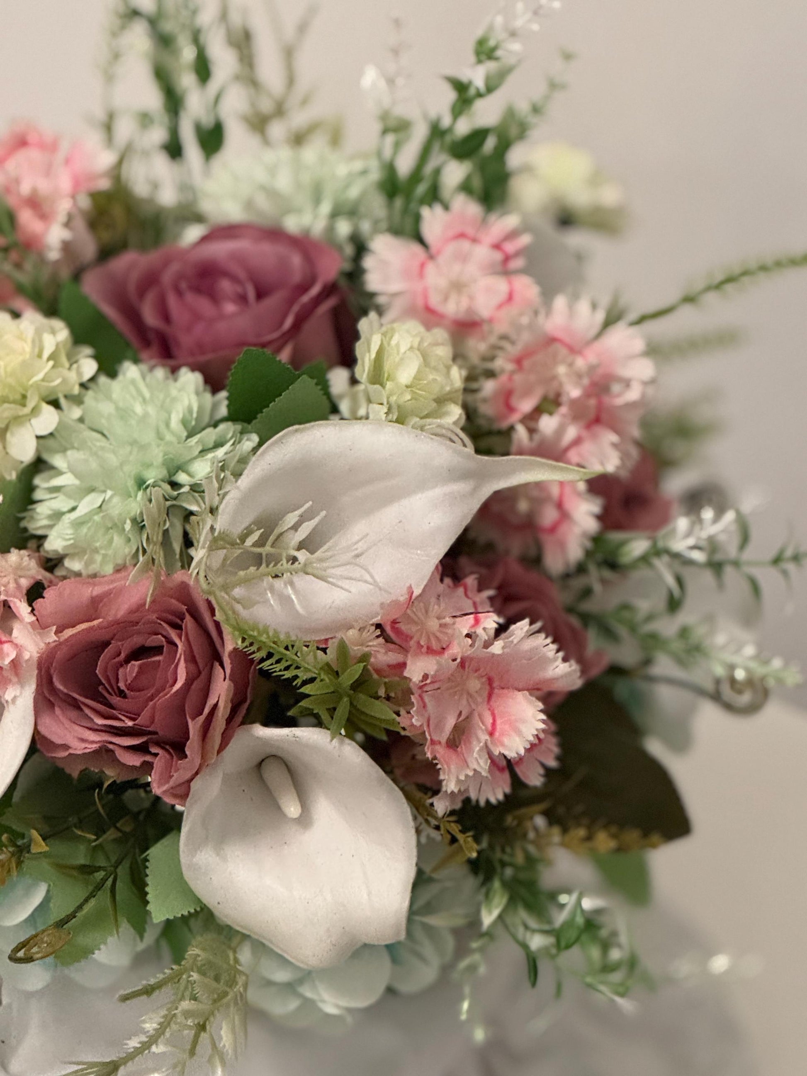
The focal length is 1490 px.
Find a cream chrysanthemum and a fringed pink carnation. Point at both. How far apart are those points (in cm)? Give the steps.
Cream chrysanthemum: at (131, 470), depth: about 42.1 cm
Fringed pink carnation: at (487, 709), depth: about 40.6 cm
Gap across the image: about 11.9 cm
Depth gap = 42.1 - 40.6 = 1.5 cm
Total distance = sqrt(gap across the image^2 + depth gap^2) = sqrt(11.9^2 + 1.5^2) = 12.0 cm
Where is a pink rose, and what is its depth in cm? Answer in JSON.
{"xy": [228, 299], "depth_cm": 50.7}
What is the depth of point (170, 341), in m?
0.503
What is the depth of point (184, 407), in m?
0.433
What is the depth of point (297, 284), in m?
0.503
